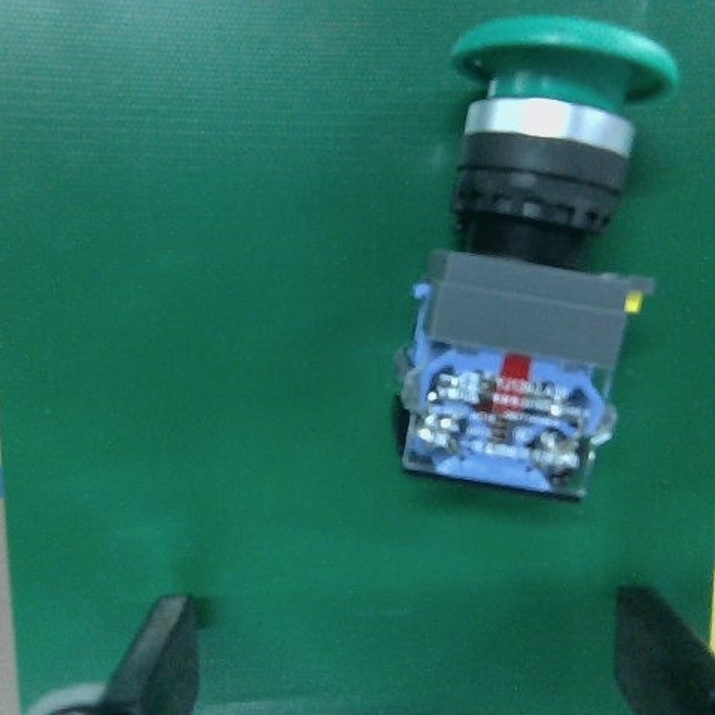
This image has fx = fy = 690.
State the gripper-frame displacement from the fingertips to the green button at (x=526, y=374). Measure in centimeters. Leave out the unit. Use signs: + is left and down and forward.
(-1.9, -5.9, -3.3)
